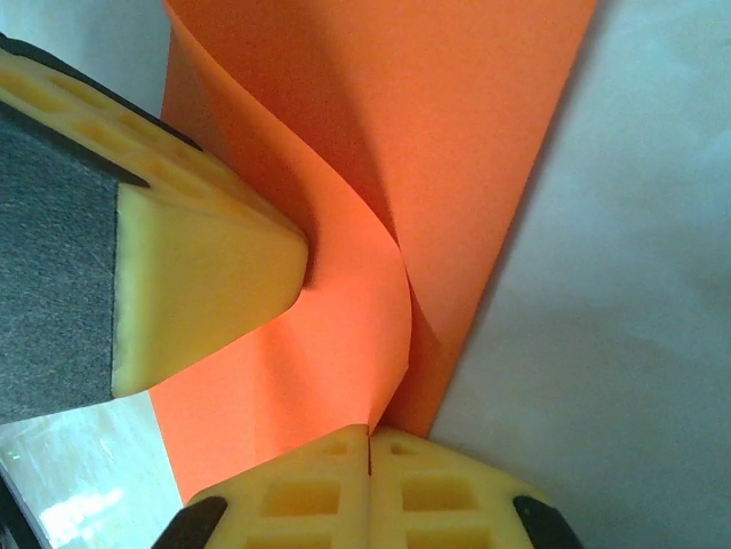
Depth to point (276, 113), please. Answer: 0.092 m.
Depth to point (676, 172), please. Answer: 0.054 m.
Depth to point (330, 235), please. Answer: 0.089 m.
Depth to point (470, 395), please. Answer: 0.078 m.
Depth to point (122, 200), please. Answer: 0.060 m.
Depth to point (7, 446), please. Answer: 0.310 m.
